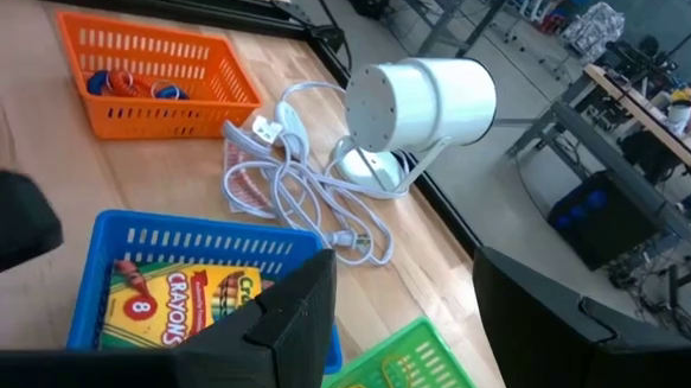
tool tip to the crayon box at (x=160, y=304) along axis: 11.1 centimetres
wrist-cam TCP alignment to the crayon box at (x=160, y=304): left 15.0 centimetres; down 9.0 centimetres
